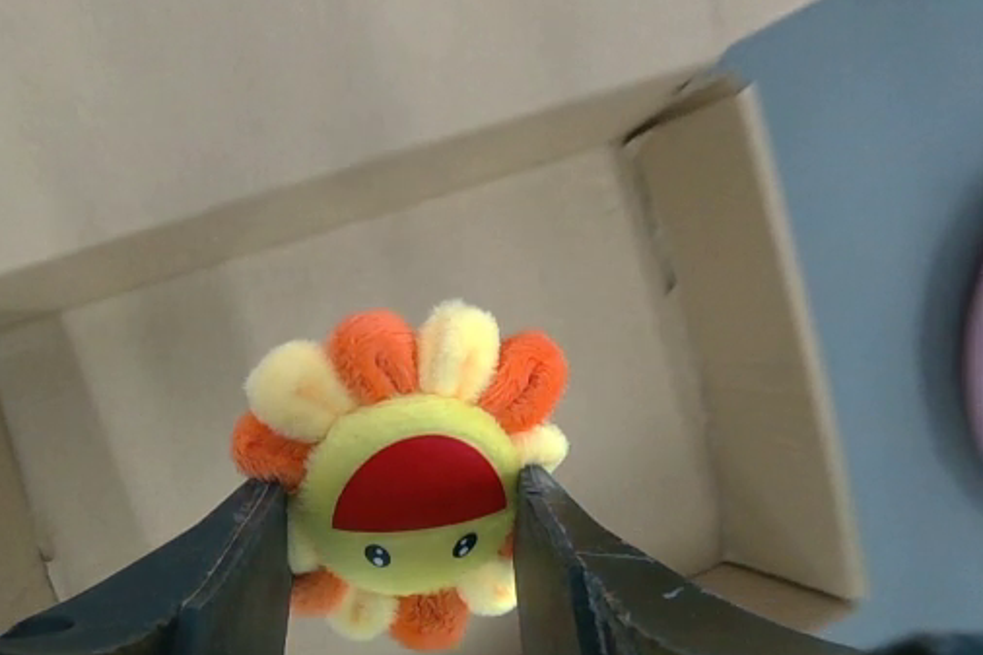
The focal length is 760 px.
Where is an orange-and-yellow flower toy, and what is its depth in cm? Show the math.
Location: (399, 434)
Edge pixels: (247, 475), (517, 475)
Size in the image = 517 - 247 = 270 px
Actual size ≈ 4.7 cm
Distance = focal length * actual size / size in the image = 760 * 4.7 / 270 = 13.2 cm
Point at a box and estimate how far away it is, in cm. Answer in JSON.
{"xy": [105, 160], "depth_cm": 18.9}
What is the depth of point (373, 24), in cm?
20.4
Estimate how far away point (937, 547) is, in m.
0.355
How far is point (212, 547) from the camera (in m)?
0.102
